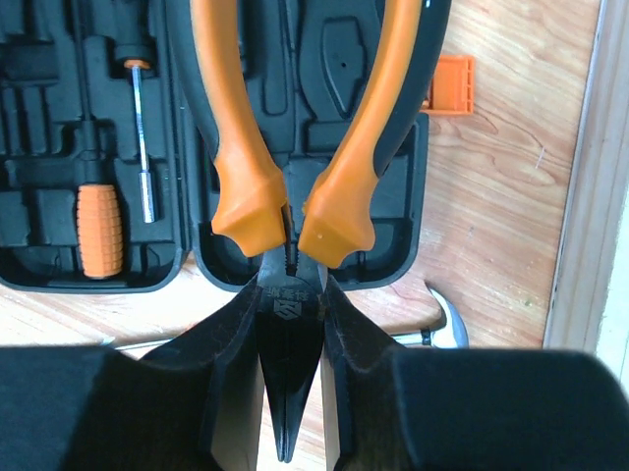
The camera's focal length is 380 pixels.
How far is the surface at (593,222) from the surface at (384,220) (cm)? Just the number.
12.5
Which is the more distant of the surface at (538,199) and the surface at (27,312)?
surface at (27,312)
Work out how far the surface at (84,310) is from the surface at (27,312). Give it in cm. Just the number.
4.8
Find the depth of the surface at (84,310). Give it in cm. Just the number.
29.4
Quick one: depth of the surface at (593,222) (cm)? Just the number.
22.8
